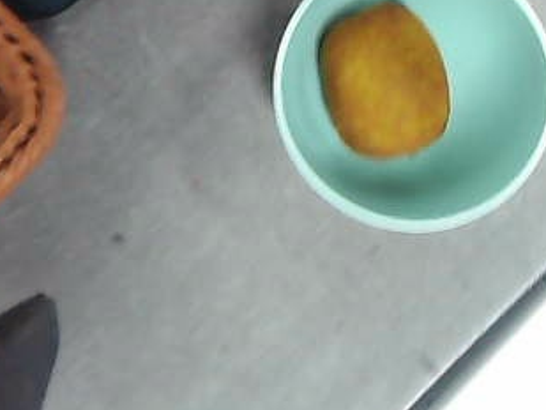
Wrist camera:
Say the depth of the point at <290, 235>. Measure in inches. -> 15 inches.
Say which is more distant from the camera: the point at <315, 306> or the point at <15, 158>. -> The point at <315, 306>.
Depth reading at the orange-brown fruit at pixel <384, 76>, in inches? -> 13 inches.
If I'm looking through this camera, how far away is the point at <440, 405>, in inches? -> 15 inches.
What's the depth to the point at <16, 4>, in inches? -> 15 inches.
What's the depth of the point at <329, 121> in this frame, in inches? -> 15 inches.
Quick one: depth of the point at <136, 4>, in inches? -> 15 inches.
